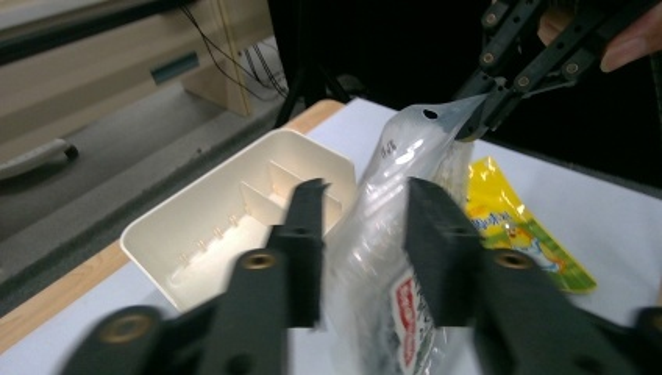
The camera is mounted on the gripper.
am i right that point (636, 49) is further from camera than point (433, 227)
Yes.
I'd like the distance from the camera to point (25, 192).
Approximately 143.1 centimetres.
Estimate depth: point (481, 217).
Approximately 41.7 centimetres.
Could you figure out which of point (484, 102) and point (302, 41) is farther away?
Point (302, 41).
Estimate the camera's range to point (383, 255).
Approximately 14.8 centimetres.
